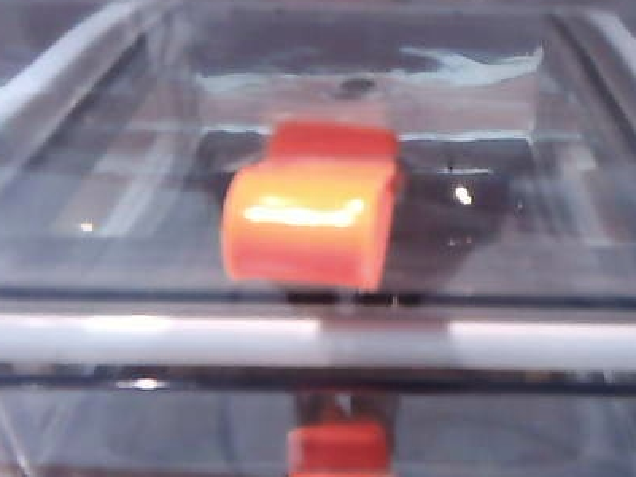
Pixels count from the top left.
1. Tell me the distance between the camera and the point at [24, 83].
0.085 meters
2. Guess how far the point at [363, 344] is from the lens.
0.096 meters
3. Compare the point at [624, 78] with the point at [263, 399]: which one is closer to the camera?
the point at [624, 78]
